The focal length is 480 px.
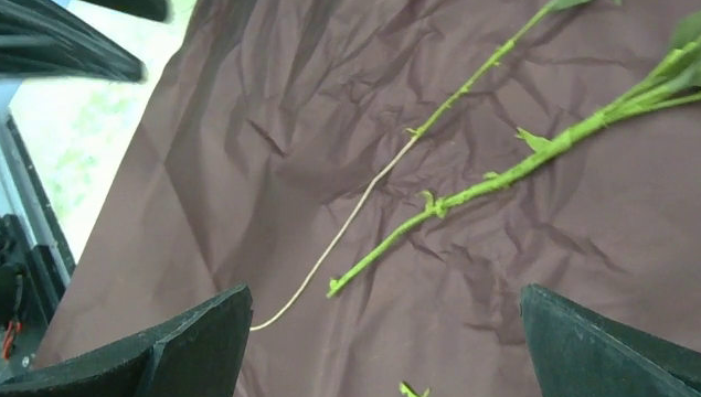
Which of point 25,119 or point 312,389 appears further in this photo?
point 25,119

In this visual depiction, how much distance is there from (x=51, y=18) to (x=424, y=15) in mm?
218

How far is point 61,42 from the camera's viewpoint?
20.3cm

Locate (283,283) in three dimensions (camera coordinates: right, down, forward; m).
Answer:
(-0.048, 0.061, 0.354)

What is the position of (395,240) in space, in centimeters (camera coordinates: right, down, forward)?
(3.0, 2.7, 30.9)

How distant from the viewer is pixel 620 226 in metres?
0.24

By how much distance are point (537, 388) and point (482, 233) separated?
0.09 meters

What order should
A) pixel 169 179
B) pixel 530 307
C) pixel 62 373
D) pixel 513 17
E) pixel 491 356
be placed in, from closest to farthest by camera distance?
1. pixel 62 373
2. pixel 530 307
3. pixel 491 356
4. pixel 513 17
5. pixel 169 179

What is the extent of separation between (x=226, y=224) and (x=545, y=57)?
268 mm

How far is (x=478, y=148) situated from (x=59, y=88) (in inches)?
21.23

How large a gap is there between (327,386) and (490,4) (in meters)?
0.27

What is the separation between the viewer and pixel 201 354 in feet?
0.36

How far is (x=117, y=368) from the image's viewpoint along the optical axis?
3.24 inches

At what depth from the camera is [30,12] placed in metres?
0.19

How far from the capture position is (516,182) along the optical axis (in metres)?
0.27

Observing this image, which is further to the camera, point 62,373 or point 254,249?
point 254,249

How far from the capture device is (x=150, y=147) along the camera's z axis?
450mm

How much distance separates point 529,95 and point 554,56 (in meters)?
0.03

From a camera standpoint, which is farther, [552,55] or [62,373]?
[552,55]

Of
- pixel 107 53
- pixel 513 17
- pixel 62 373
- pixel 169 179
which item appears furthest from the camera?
pixel 169 179

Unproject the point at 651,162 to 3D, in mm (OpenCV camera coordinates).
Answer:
(156, -18, 234)

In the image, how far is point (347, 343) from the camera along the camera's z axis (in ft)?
1.04

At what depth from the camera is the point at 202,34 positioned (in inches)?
17.57
